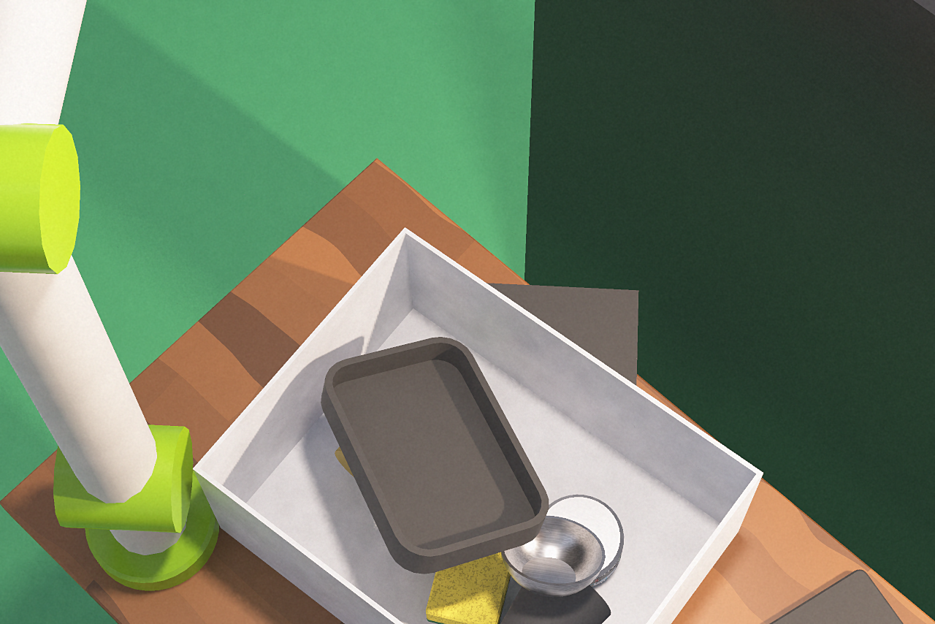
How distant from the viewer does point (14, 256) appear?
1.062 m

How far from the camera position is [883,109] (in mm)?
1567

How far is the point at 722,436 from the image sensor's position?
2423 mm

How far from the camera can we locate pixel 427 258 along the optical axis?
161.4 centimetres

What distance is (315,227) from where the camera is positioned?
1796 mm

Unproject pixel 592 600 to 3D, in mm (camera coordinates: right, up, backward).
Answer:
(112, -261, -1545)

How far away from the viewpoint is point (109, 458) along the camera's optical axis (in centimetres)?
139.6

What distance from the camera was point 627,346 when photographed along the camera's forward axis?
1.734 metres

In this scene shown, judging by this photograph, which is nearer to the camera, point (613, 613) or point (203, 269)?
point (613, 613)

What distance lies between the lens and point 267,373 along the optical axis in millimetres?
1727

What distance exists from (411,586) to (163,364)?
1.129ft

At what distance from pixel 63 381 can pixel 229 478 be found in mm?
353

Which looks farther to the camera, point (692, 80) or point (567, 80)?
point (567, 80)

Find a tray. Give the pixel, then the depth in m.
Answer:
(433,454), 1.558 m

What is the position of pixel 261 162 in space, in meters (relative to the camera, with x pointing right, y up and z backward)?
(-0.344, 0.249, -2.860)

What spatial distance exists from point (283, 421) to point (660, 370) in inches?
35.98

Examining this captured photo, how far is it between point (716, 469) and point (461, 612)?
0.887ft

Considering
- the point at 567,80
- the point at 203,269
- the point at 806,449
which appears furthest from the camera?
the point at 203,269
